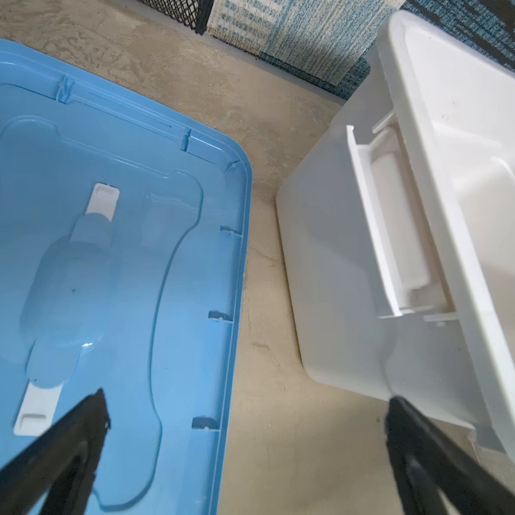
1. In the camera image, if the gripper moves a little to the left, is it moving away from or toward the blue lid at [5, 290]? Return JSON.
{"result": "toward"}
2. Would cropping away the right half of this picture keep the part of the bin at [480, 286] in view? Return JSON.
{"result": "no"}
